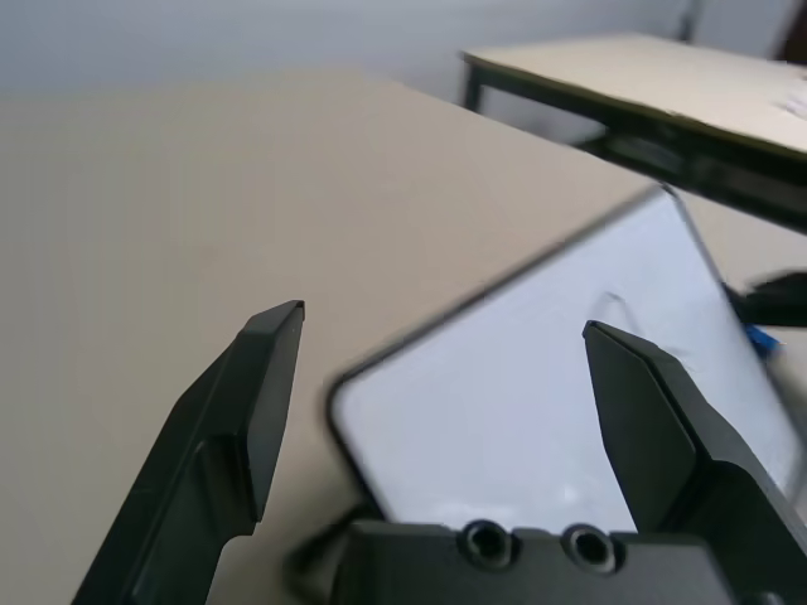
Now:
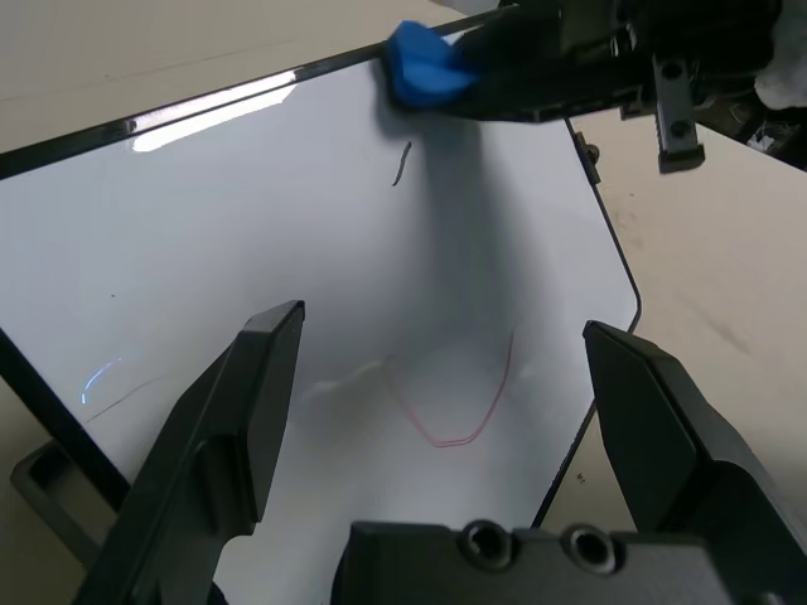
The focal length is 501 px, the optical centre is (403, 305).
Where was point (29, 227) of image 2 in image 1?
[371, 393]
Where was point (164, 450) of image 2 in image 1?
on the gripper
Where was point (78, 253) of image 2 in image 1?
[395, 409]
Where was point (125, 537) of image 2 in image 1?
on the gripper
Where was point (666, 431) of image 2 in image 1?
on the gripper
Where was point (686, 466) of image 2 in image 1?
on the gripper
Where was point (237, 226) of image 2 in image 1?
[483, 380]
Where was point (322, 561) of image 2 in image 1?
out of view
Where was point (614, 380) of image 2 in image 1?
on the gripper
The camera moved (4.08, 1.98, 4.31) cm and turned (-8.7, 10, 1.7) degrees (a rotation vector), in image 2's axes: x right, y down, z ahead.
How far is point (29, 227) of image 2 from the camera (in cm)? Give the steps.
In image 1: (371, 393)
Lens distortion: small
Without the rotation = (371, 393) rotated by (8.7, -10, -1.7) degrees = (284, 319)
Shift in x = 284 − 29 = 255 px
Pixels from centre = 284 − 403 = -119 px
Depth = (focal length × move right − pixels from centre × move ahead) / shift = (501 × 4.08 − (-119) × 4.31) / 255 = (2044.08 − (-512.89)) / 255 = 2556.97 / 255 = 10.0 cm
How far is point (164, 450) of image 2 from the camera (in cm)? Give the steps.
In image 1: it moves with the camera, so can't triangulate
Depth ≈ 7.3 cm
